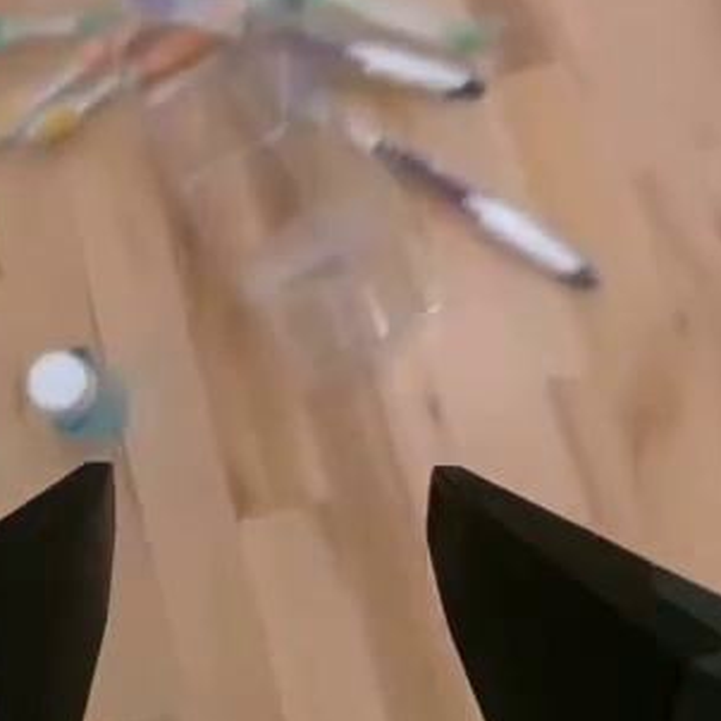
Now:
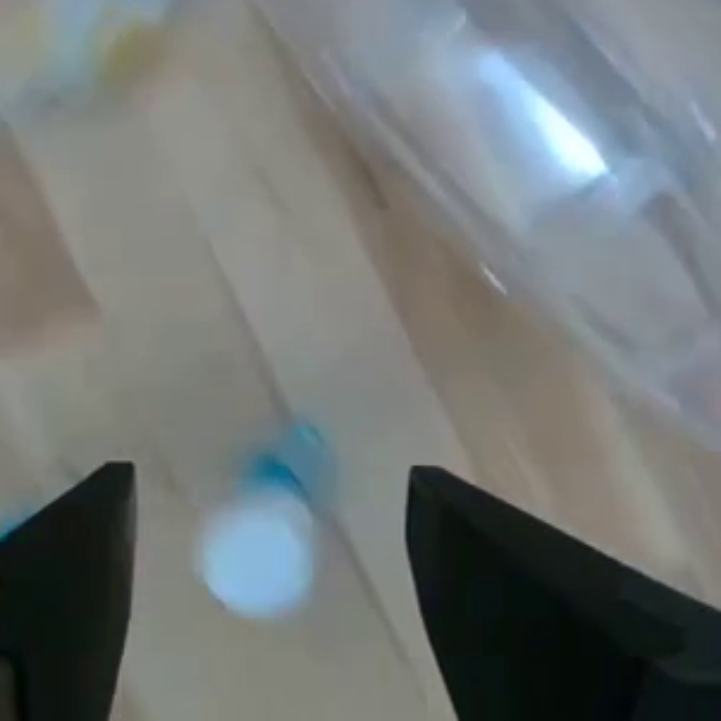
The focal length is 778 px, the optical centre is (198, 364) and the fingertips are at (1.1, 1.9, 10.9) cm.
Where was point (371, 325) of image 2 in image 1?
[169, 322]
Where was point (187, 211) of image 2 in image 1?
[73, 229]
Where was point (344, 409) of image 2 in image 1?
[143, 369]
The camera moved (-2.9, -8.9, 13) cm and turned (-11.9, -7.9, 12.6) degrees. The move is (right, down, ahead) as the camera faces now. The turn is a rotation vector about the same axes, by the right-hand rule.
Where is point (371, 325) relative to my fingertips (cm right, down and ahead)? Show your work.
Match in image 1: (169, 322)
Lens distortion: small
Without the rotation = (169, 322) rotated by (11.9, 7.9, -12.6) degrees = (250, 152)
Shift in y = 152 - 325 = -173 px
Pixels from centre = 152 - 364 = -212 px
Depth = (focal length · move down - pixels from centre · move ahead) / shift = (778 · (-8.9) - (-212) · 13) / (-173) = (-6924.2 - (-2756)) / (-173) = -4168.2 / (-173) = 24.1 cm
Right of the camera = (x - centre x) · depth / focal length = (371 - 198) · 24.1 / 778 = 5.4 cm
Down from the camera = (y - centre y) · depth / focal length = (325 - 364) · 24.1 / 778 = -1.2 cm
From the fingertips = (right, down, depth) - fingertips = (5.4, -1.2, 24.1) - (1.1, 1.9, 10.9) = (4.3, -3.1, 13.2) cm
If I closed now, would that point be between the fingertips? no
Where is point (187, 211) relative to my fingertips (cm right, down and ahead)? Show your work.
Match in image 1: (73, 229)
Lens distortion: small
Without the rotation = (73, 229) rotated by (11.9, 7.9, -12.6) degrees = (131, 79)
Shift in y = 79 - 211 = -132 px
Pixels from centre = 79 - 364 = -285 px
Depth = (focal length · move down - pixels from centre · move ahead) / shift = (778 · (-8.9) - (-285) · 13) / (-132) = (-6924.2 - (-3705)) / (-132) = -3219.2 / (-132) = 24.4 cm
Right of the camera = (x - centre x) · depth / focal length = (187 - 198) · 24.4 / 778 = -0.3 cm
Down from the camera = (y - centre y) · depth / focal length = (211 - 364) · 24.4 / 778 = -4.8 cm
From the fingertips = (right, down, depth) - fingertips = (-0.3, -4.8, 24.4) - (1.1, 1.9, 10.9) = (-1.4, -6.7, 13.5) cm
If I closed now, would that point be between the fingertips? no
